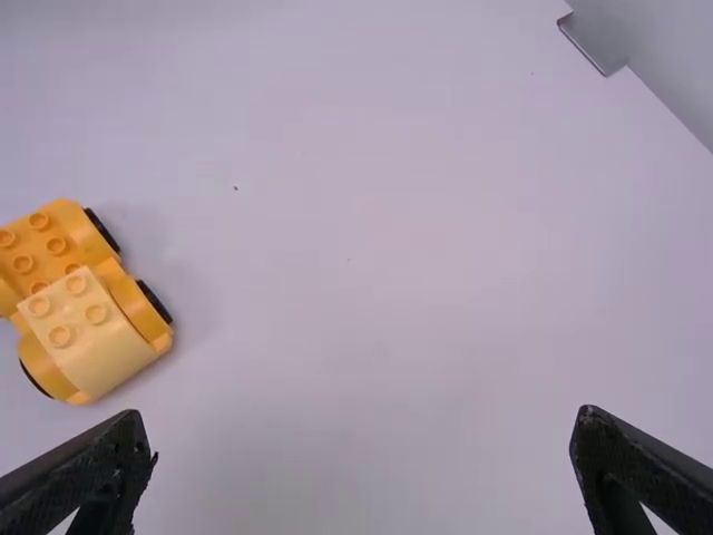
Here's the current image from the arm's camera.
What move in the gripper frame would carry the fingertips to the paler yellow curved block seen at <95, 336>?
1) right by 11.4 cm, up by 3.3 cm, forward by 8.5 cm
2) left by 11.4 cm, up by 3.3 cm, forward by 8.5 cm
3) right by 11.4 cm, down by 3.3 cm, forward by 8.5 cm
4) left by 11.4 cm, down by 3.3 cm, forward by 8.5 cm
4
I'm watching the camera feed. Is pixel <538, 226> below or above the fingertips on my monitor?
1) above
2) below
1
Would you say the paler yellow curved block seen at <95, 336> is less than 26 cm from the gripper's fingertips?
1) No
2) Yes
2
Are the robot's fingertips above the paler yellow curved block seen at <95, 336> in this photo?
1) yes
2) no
2
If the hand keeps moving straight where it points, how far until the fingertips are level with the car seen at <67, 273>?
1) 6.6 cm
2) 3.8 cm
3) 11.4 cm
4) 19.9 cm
3
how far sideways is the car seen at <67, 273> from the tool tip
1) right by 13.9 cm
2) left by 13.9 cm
2
